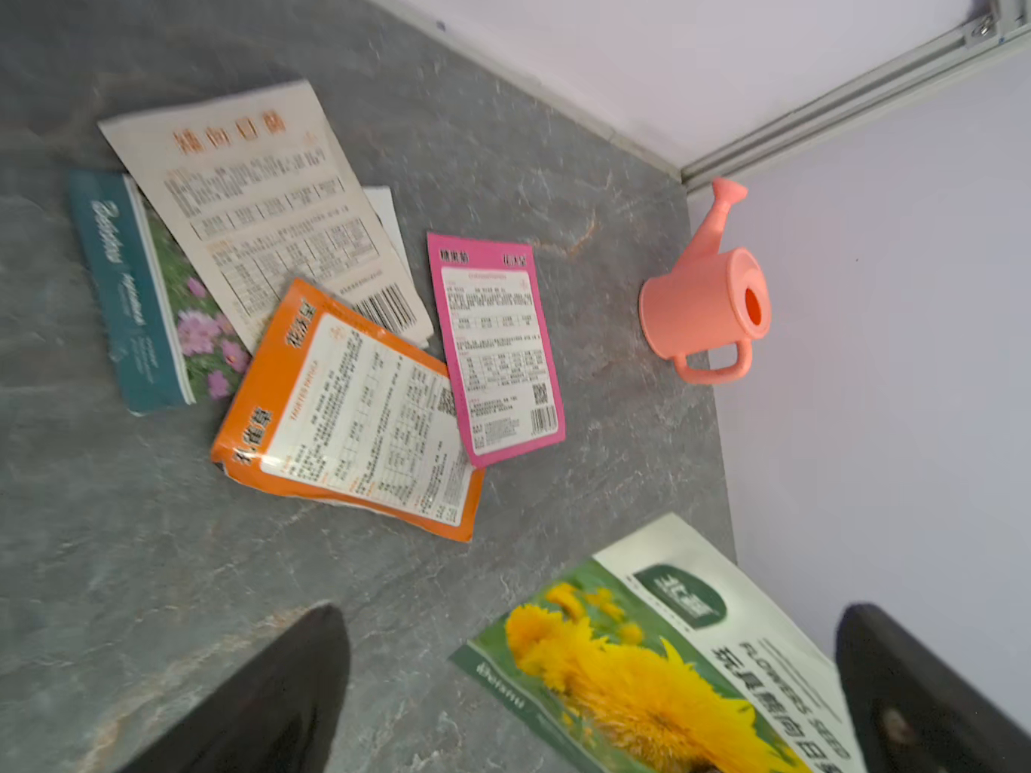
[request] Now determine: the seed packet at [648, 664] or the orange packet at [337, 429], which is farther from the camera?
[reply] The orange packet
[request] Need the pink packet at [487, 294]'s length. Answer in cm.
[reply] Approx. 17.2 cm
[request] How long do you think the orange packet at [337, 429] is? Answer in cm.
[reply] Approx. 17.2 cm
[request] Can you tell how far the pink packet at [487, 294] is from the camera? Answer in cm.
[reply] Approx. 43.1 cm
